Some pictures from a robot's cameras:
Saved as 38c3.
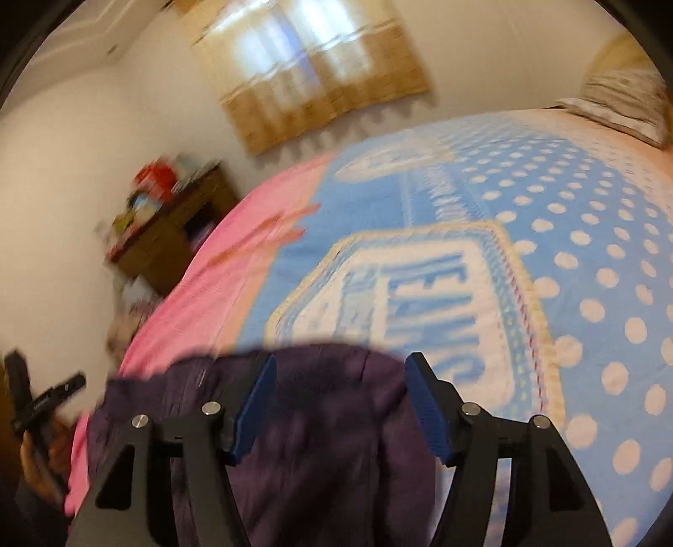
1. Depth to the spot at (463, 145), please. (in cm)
54.2
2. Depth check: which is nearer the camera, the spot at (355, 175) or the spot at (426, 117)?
spot at (355, 175)
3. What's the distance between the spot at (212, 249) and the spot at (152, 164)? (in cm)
156.4
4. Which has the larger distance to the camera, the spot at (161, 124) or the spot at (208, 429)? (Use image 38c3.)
spot at (161, 124)
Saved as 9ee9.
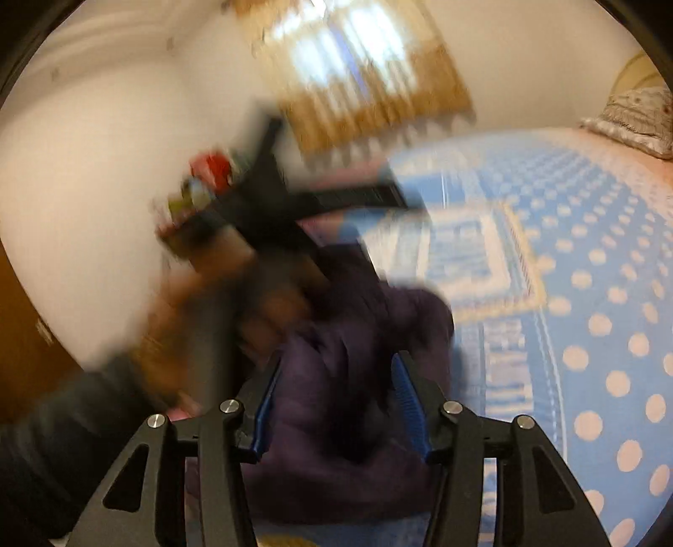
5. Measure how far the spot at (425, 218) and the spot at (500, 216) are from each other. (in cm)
14.7
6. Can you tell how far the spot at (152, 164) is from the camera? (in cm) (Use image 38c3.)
142.0
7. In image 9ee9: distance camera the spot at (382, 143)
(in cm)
171.0
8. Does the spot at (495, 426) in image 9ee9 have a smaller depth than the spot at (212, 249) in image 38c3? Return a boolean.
True
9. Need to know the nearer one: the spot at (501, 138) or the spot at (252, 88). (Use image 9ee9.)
spot at (501, 138)
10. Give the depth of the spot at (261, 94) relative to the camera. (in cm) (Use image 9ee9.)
164.9
